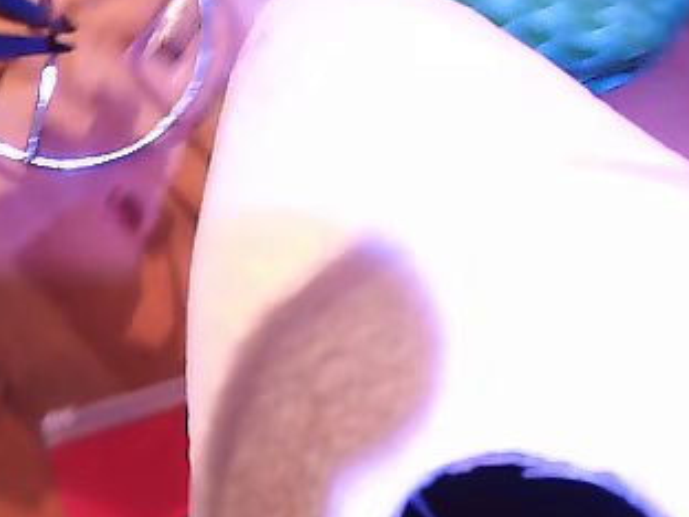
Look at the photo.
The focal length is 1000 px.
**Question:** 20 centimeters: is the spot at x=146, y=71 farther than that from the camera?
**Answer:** Yes

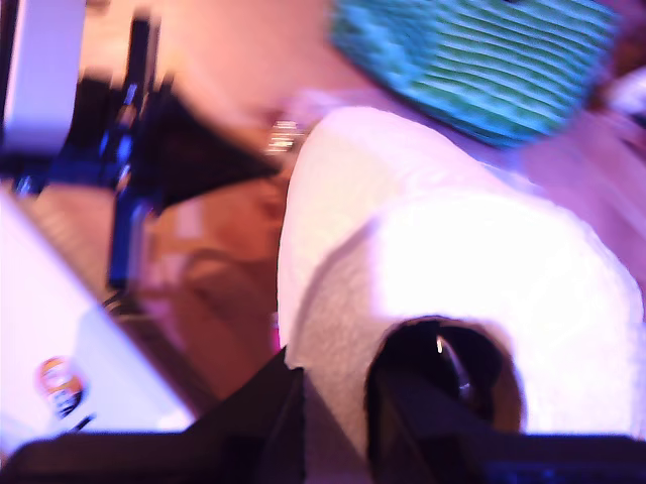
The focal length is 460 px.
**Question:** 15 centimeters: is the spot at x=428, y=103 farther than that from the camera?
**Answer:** Yes

